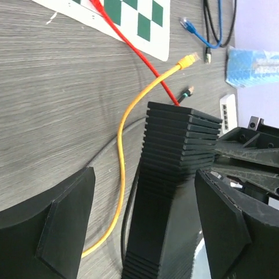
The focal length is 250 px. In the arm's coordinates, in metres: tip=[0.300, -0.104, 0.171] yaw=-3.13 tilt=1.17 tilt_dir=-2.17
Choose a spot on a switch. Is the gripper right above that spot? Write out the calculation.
Switch: pixel (175, 151)
Where the gripper would land: (142, 170)
Error right in the image: about 0.000 m
Error up in the image: about 0.013 m
Image right, in the arm's axes = (cos(yaw), sin(yaw)) = (cos(-3.13), sin(-3.13)) = (-1.000, -0.012)
Image up, in the arm's axes = (-sin(yaw), cos(yaw)) = (0.012, -1.000)
Move = error right * image right + error up * image up = 0.000 * (-1.000, -0.012) + 0.013 * (0.012, -1.000) = (0.000, -0.013) m
Goal = tip + move = (0.300, -0.104) + (0.000, -0.013) = (0.300, -0.117) m
Length of the move = sqrt(0.000^2 + (-0.013)^2) = 0.013 m
Lined up (within 0.02 m)? 0.013 < 0.02, so yes
